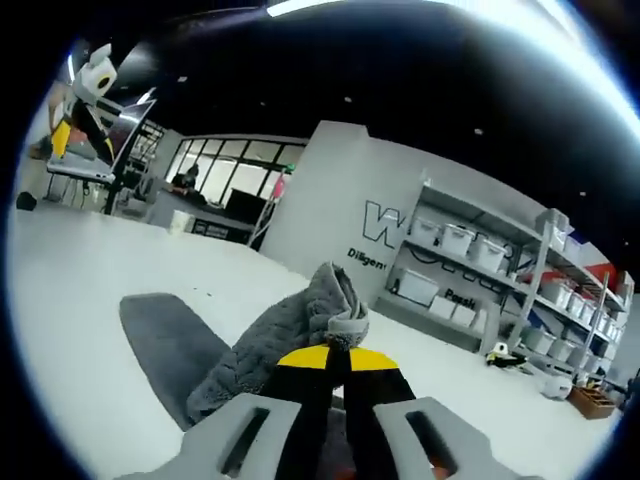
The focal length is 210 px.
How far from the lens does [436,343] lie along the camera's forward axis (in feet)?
2.16

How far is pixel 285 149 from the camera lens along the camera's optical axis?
11.857 feet

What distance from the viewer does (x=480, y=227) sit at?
2.10m

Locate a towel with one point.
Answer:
[300, 325]

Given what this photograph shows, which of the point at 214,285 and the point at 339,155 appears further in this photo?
the point at 339,155

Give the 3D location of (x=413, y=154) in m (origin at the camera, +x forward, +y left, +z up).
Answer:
(2.451, -1.075, 1.254)

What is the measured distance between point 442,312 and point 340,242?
145.3 centimetres

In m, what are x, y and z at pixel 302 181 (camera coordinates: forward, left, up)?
(2.748, 0.400, 0.920)

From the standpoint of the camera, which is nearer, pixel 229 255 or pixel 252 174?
pixel 229 255

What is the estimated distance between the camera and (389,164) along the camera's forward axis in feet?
8.31

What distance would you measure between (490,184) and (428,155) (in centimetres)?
93.6

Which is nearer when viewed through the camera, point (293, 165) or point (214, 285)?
point (214, 285)

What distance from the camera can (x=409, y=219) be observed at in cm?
180.0

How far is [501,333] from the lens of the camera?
1.81 metres

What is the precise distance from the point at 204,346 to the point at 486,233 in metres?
2.78

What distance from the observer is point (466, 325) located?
176.0cm

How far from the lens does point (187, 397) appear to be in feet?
0.38

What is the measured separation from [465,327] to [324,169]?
8.207ft
